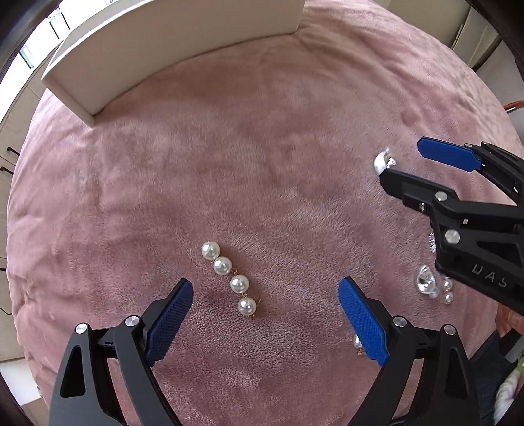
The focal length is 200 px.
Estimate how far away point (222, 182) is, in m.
0.13
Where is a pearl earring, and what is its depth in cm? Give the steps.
Pixel: (222, 265)
Opposite edges: (208, 241), (254, 312)
Span in the image = √((254 − 208)² + (312 − 241)²) = 85 px
Actual span ≈ 5.2 cm
Depth = focal length × actual span ÷ span in the image = 200 × 5.2 ÷ 85 = 12.2 cm
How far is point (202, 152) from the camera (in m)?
0.13
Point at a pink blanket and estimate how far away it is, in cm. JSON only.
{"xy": [250, 147], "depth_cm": 13.5}
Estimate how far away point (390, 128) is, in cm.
14.3
